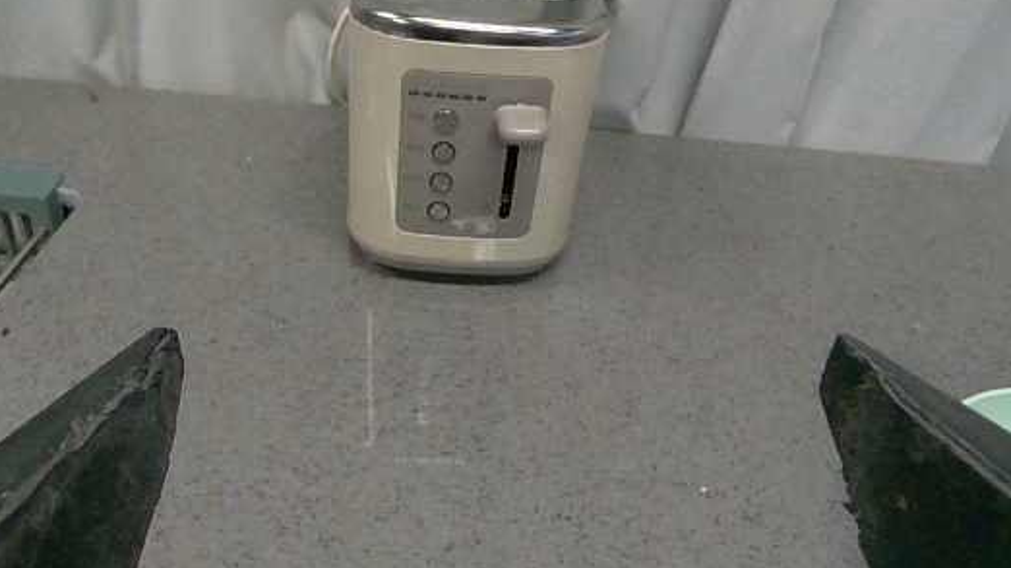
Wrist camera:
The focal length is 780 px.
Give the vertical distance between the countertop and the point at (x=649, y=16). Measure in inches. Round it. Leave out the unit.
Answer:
5
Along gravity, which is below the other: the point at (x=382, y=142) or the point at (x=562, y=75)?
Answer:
point at (x=382, y=142)
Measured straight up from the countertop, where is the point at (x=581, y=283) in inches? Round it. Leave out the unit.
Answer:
0
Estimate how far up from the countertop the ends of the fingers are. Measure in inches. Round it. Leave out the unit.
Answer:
10
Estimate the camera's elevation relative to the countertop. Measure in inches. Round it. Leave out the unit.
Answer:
13
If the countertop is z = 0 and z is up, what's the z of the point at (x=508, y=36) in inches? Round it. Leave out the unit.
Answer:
7
